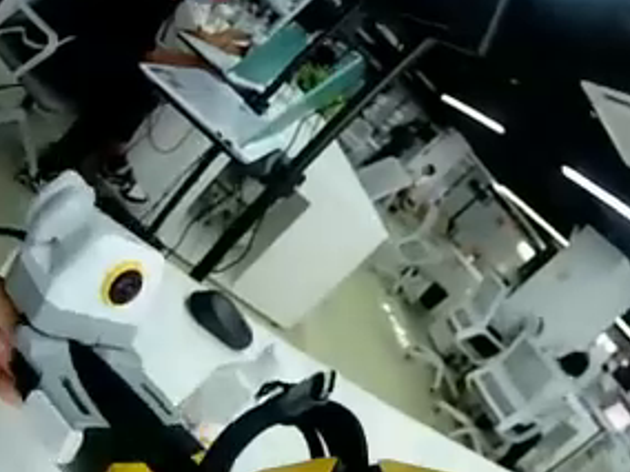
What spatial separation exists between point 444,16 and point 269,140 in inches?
16.77

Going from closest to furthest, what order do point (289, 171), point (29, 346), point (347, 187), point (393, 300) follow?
point (29, 346), point (289, 171), point (347, 187), point (393, 300)

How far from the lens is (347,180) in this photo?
246.9 cm

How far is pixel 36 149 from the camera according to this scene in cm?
166.5

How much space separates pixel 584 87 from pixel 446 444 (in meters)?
3.16

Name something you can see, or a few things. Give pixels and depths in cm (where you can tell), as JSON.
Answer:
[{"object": "desk", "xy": [262, 80], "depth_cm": 144.5}, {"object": "cable", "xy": [302, 419]}]

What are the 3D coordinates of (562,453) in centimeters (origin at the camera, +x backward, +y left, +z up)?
(-291.0, -183.9, -163.4)

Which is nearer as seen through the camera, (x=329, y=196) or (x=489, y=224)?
(x=329, y=196)

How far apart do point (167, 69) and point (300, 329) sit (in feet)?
6.07

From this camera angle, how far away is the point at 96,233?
0.701 feet

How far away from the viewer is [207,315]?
1.913 ft

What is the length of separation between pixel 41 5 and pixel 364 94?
134.9 centimetres

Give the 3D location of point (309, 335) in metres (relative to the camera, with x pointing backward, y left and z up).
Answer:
(-2.502, 0.031, -0.537)

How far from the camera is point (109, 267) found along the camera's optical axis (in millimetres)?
219

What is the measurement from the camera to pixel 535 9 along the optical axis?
3129 millimetres

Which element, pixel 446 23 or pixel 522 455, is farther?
pixel 522 455

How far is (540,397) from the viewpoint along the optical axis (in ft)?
8.69

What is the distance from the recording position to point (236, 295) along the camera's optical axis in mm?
2206
